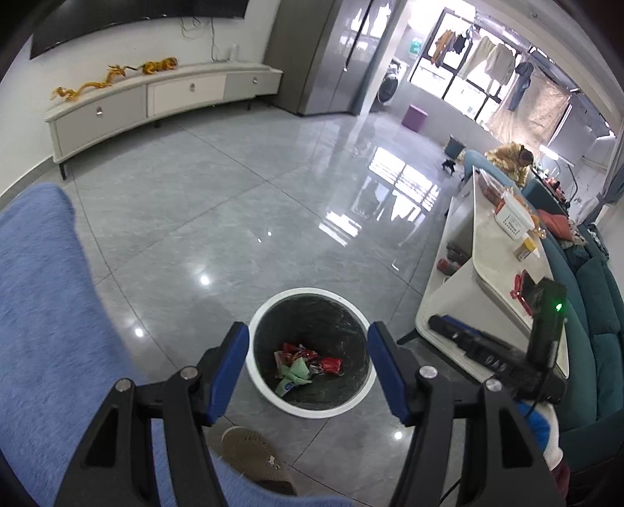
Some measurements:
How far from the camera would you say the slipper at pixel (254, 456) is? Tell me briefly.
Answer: Roughly 15.4 inches from the viewpoint.
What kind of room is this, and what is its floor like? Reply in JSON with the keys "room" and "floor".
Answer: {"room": "living room", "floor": "shiny grey tiles"}
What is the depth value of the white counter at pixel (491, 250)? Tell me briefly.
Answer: Maybe 20.5 inches.
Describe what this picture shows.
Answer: A two-jawed black and blue gripper is held over a white-rimmed bin with some crumpled wrappers in it, in a home with a sofa, a coffee table and laundry hanging by a window.
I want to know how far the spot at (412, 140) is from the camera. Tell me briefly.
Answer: Looks like 97.5 inches.
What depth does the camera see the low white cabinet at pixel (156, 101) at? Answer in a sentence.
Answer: It's roughly 38.4 inches from the lens.
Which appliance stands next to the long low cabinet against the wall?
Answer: A tall silver-grey refrigerator stands next to the long low cabinet.
